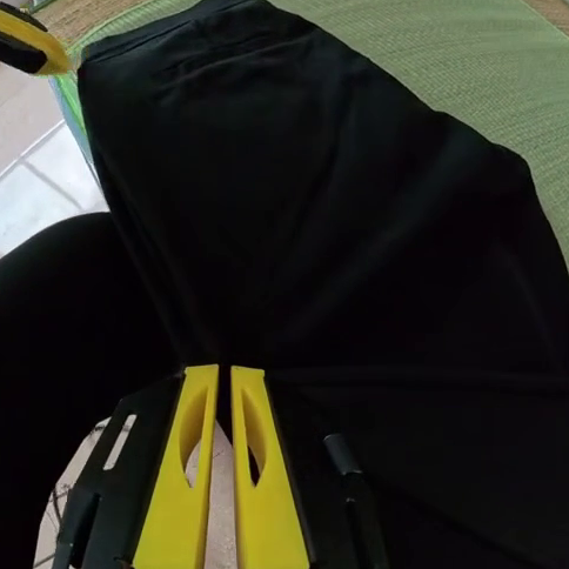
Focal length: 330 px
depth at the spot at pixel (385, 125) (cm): 39.6
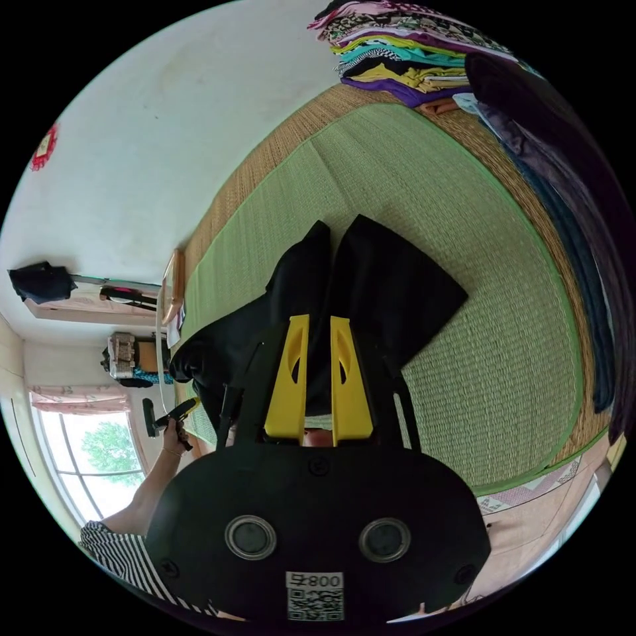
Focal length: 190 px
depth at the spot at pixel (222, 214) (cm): 67.2
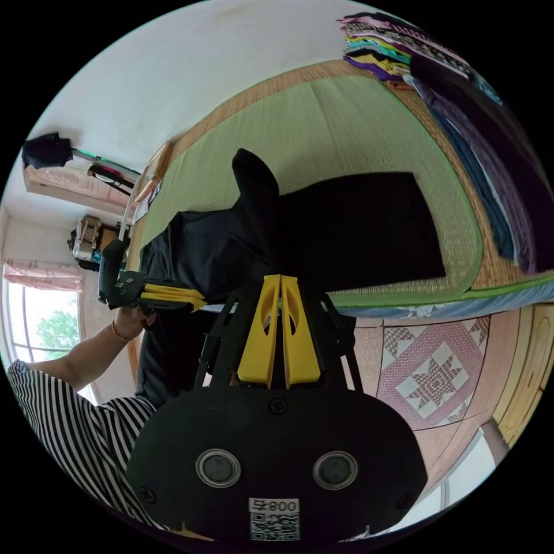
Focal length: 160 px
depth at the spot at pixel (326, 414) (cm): 4.2
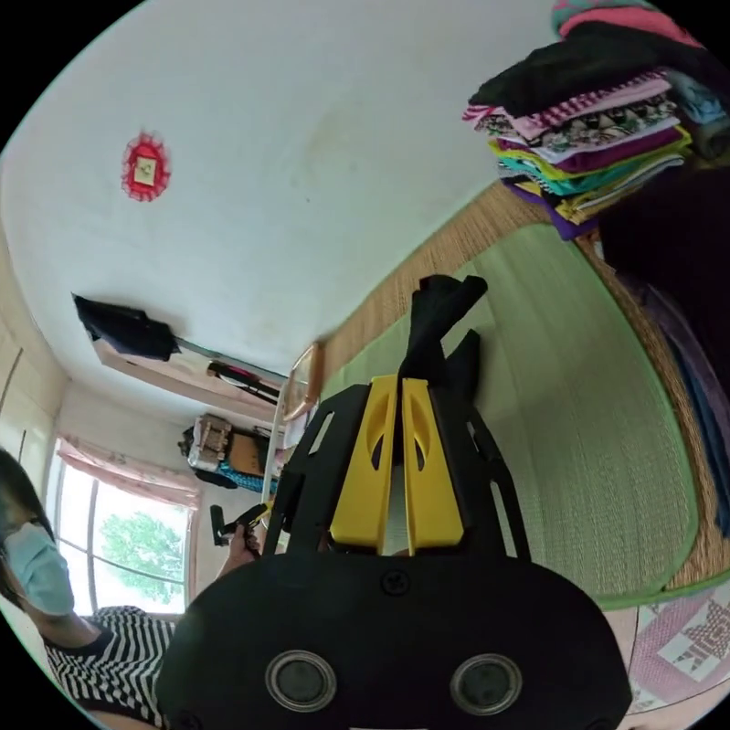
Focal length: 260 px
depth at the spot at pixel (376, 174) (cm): 79.9
